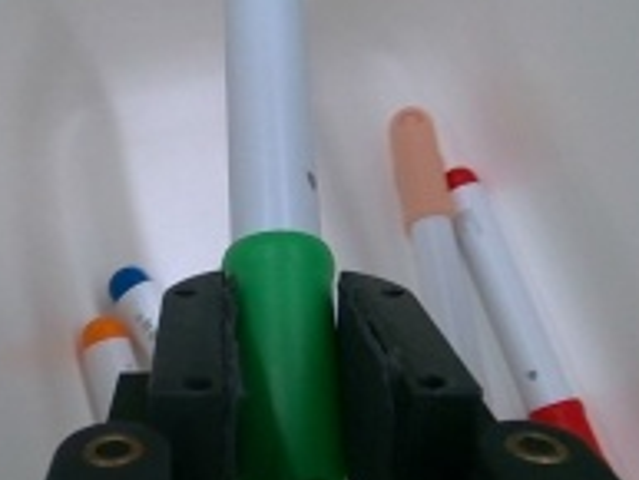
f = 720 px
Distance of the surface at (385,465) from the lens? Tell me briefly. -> It's roughly 8.2 cm from the lens.
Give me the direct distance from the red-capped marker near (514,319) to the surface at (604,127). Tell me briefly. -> My estimate is 6.3 cm.
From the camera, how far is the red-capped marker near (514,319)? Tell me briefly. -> That's 23.9 cm.
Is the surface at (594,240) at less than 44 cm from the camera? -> Yes
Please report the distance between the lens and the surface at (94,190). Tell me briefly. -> About 24.9 cm.
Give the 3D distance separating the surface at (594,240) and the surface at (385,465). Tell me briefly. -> roughly 17.5 cm
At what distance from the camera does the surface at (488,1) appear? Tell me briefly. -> It's 25.0 cm away.
